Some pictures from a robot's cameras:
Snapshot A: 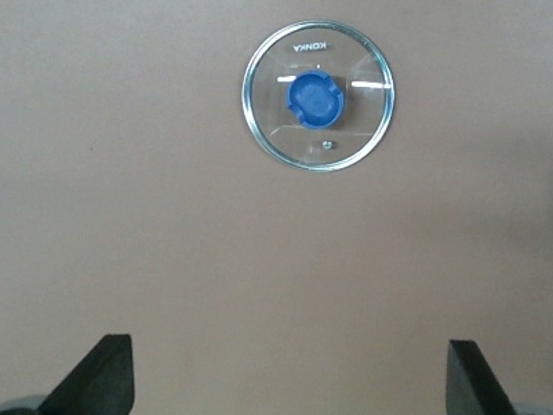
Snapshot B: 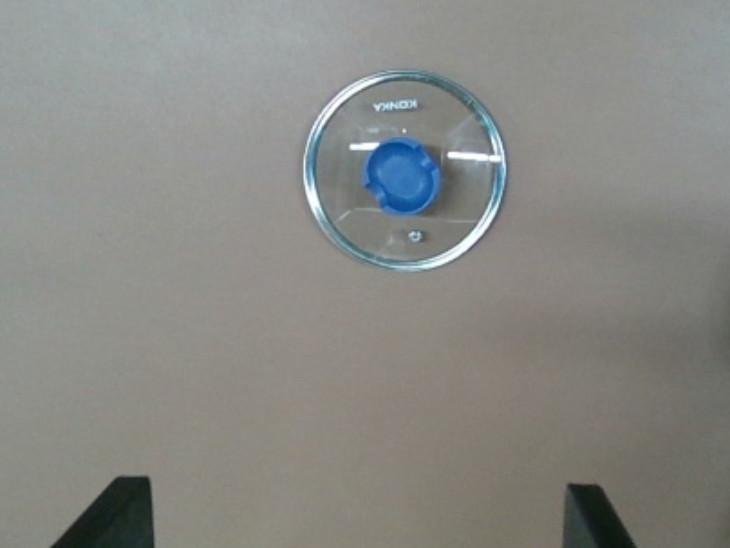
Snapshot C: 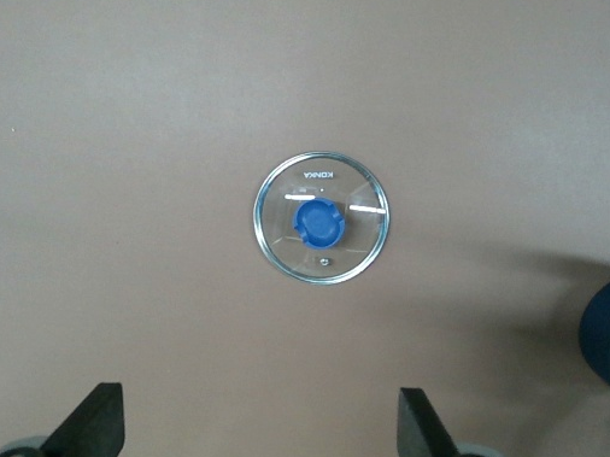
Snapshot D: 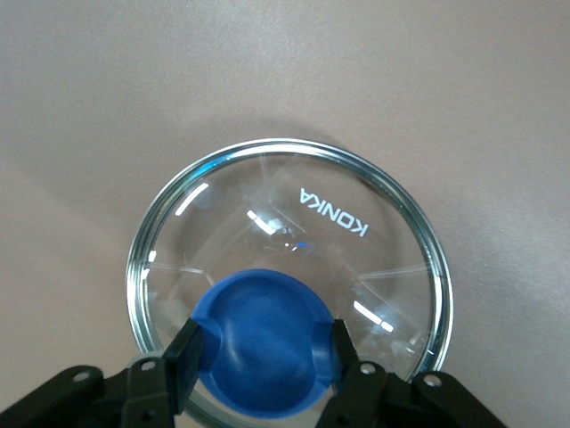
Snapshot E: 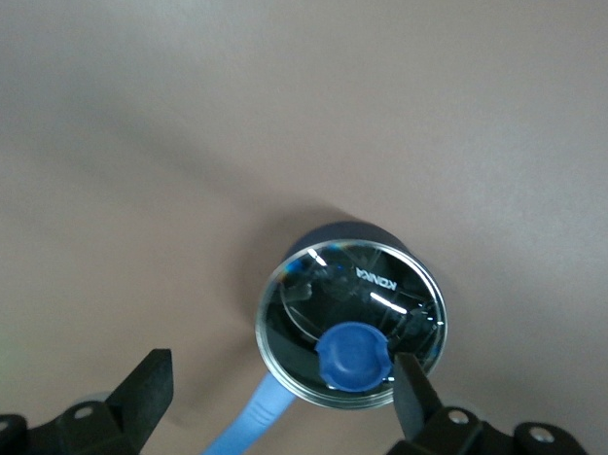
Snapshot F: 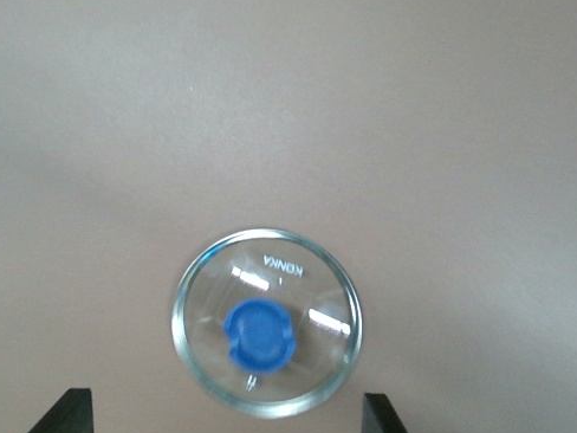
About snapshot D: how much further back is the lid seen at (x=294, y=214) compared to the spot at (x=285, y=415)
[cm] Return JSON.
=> {"result_cm": 5.7}
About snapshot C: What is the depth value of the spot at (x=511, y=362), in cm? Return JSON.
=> {"result_cm": 62.0}
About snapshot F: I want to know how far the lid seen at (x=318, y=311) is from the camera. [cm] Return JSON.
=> {"result_cm": 41.4}
